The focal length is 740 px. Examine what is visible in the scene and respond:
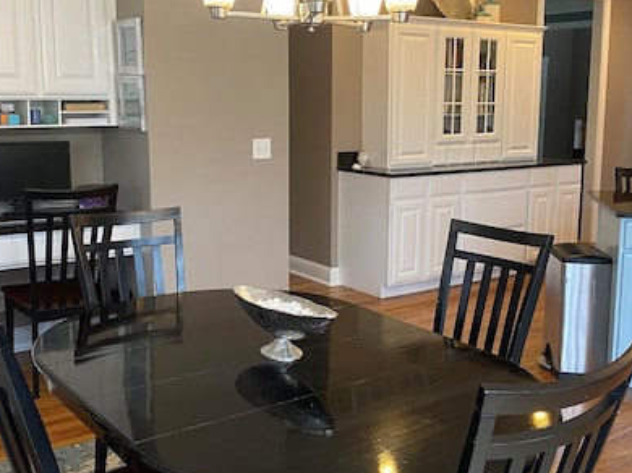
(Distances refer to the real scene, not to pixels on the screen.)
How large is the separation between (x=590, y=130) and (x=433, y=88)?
2481 mm

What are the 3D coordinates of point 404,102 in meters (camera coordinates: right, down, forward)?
(0.64, -0.96, 5.27)

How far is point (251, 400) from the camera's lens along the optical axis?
1763 millimetres

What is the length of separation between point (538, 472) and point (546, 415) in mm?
539

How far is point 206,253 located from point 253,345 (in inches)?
78.0

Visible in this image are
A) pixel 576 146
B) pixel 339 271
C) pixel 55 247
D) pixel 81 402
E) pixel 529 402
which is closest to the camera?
pixel 529 402

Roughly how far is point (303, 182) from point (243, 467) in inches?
175

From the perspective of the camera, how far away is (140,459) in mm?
1507

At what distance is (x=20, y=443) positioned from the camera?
5.13 ft

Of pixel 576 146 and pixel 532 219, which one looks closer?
pixel 532 219

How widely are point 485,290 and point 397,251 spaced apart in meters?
2.95

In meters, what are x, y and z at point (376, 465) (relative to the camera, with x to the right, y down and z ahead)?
(0.12, 0.44, 1.44)

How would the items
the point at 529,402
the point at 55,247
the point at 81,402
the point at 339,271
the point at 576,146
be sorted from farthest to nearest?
the point at 576,146 → the point at 339,271 → the point at 55,247 → the point at 81,402 → the point at 529,402

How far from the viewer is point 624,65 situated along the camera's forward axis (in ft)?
23.5

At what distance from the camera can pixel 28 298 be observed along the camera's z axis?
3.55 m

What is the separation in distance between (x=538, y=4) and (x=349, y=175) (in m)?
2.52

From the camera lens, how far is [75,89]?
3.95m

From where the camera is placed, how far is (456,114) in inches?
220

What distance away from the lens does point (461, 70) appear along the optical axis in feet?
18.1

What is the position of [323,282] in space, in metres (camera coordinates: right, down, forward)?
(0.06, 0.36, 5.78)

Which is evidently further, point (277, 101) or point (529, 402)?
point (277, 101)

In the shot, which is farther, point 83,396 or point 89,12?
point 89,12

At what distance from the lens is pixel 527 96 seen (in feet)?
19.7
